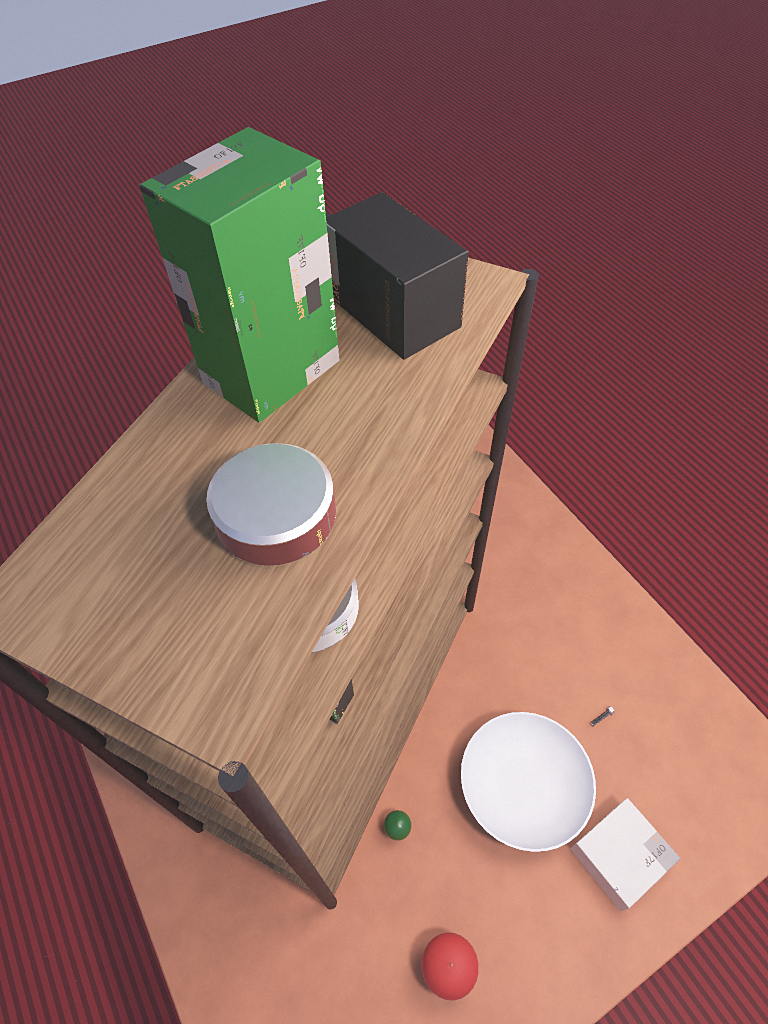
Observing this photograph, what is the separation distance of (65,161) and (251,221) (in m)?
3.549

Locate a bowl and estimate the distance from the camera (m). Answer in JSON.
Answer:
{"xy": [528, 781], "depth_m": 1.032}

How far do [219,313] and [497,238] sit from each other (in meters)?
2.688

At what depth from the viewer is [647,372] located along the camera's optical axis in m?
2.423

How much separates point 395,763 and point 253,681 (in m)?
0.693

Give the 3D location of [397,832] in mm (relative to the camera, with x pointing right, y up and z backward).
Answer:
(19, -449, -966)

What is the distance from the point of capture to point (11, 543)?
206.2 cm

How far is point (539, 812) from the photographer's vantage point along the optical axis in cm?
100.6

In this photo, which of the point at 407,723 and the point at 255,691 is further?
the point at 407,723

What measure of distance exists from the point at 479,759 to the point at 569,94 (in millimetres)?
3696

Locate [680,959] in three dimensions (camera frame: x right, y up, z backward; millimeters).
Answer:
(619, -935, -1441)

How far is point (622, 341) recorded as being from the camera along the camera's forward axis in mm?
2515

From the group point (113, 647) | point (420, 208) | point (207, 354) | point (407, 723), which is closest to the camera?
point (113, 647)

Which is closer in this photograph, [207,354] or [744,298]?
[207,354]

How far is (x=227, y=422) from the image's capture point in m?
0.543

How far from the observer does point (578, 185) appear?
10.179 feet

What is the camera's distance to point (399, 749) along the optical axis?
105.6 centimetres

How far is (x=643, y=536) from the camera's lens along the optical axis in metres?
2.036
